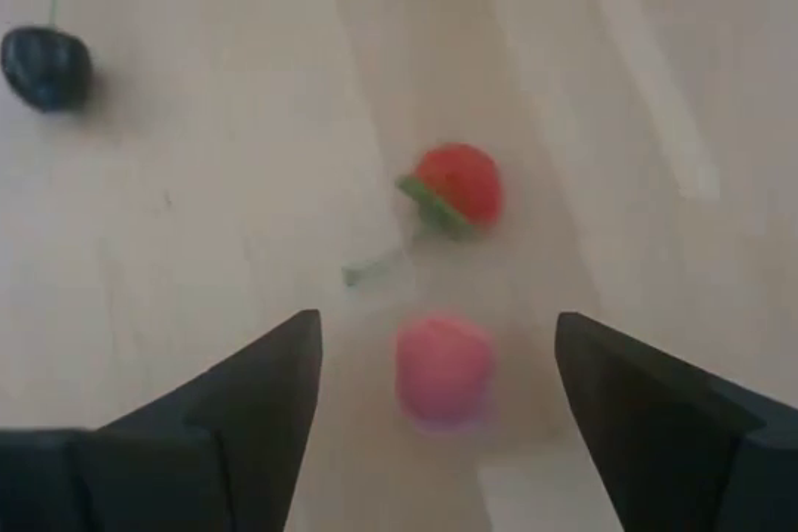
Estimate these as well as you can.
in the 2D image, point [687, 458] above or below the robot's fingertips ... Below
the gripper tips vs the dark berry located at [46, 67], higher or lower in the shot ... Lower
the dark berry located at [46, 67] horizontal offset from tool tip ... Left by 12 cm
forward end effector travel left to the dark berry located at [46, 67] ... 6 cm
